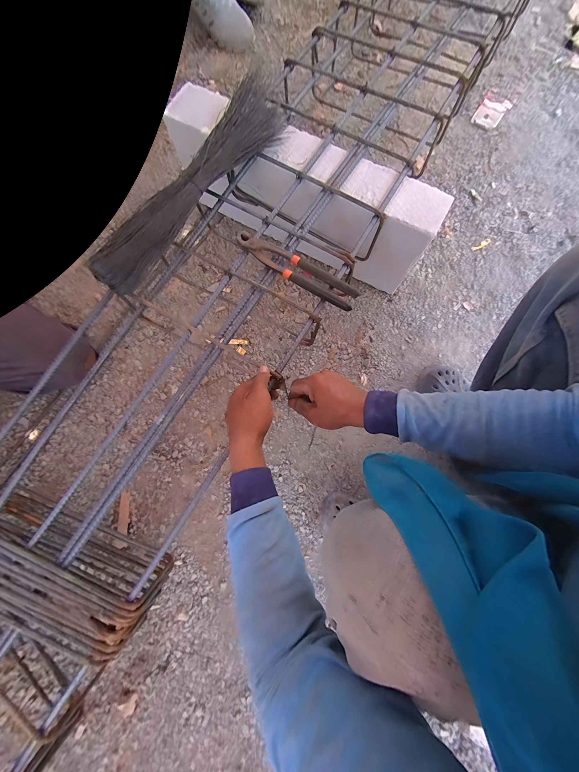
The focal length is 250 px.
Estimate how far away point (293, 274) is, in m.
0.409
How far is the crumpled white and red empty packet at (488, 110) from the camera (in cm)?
76.4
